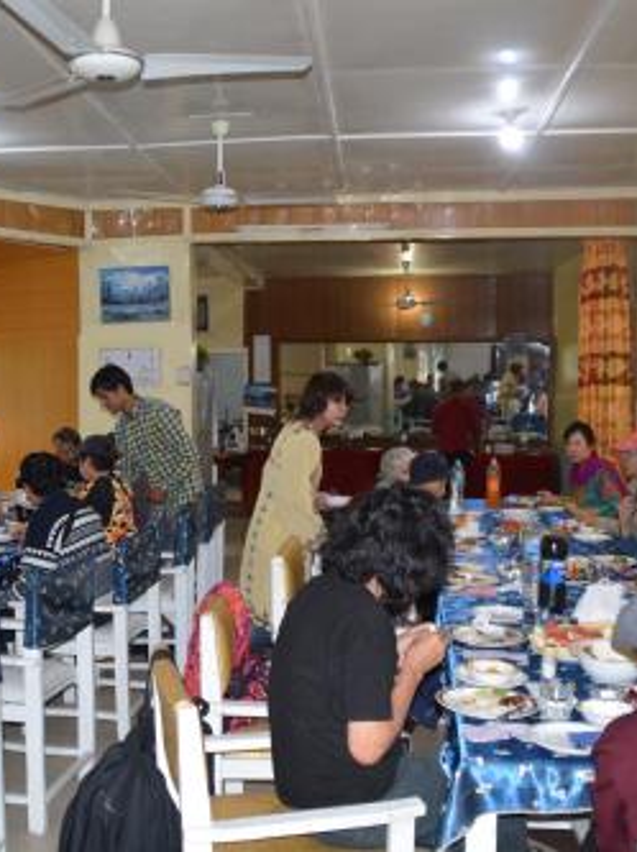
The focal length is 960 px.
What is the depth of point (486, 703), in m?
2.227
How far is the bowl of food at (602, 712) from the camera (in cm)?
215.3
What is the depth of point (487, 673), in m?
2.430
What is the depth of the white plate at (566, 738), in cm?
204.9
